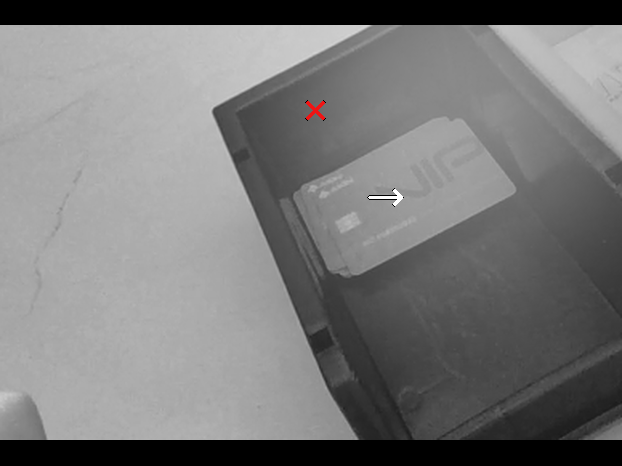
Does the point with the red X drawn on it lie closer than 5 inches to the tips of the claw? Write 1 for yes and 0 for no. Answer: 0
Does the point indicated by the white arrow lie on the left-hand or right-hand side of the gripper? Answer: right
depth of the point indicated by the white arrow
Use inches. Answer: 12
